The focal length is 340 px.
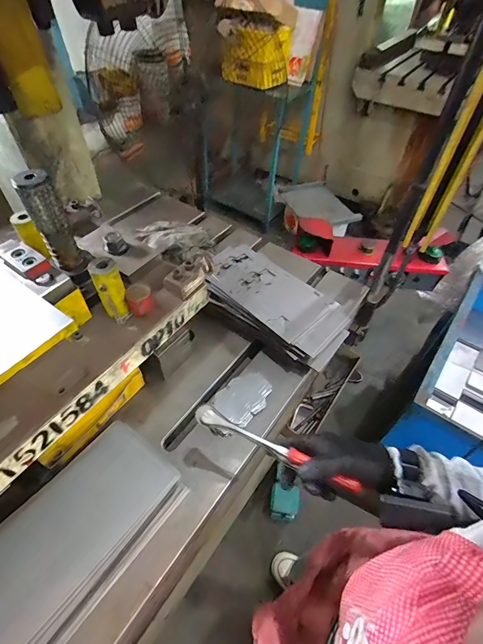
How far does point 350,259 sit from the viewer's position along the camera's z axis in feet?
4.172

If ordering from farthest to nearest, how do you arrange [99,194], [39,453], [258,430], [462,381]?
1. [462,381]
2. [99,194]
3. [258,430]
4. [39,453]

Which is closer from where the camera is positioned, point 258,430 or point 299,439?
point 299,439

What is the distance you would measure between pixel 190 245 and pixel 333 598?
2.313ft

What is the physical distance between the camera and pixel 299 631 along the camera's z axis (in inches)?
17.07

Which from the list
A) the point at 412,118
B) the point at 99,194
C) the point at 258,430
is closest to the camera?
the point at 258,430

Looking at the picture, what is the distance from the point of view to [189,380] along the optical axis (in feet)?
2.101

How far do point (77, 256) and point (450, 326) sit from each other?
58.54 inches

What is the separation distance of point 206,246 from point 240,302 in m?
0.249

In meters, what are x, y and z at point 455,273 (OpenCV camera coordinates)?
(0.918, -0.207, 1.448)

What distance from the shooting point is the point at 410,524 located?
1.237ft

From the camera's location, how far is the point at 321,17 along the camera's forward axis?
6.916 feet

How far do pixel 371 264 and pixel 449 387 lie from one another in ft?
1.968

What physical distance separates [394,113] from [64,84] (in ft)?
7.448

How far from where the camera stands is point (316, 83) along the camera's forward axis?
228.8 cm

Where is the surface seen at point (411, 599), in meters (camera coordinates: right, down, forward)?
(0.116, 0.188, 0.230)

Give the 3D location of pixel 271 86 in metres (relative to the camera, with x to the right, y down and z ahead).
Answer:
(0.188, -1.490, 2.136)

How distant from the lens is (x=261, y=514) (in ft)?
4.220

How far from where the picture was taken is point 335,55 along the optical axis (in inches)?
86.60

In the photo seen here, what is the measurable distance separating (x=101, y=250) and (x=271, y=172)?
2396 mm

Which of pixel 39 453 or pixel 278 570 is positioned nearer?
pixel 39 453

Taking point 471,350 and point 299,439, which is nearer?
point 299,439

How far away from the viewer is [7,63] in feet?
0.972
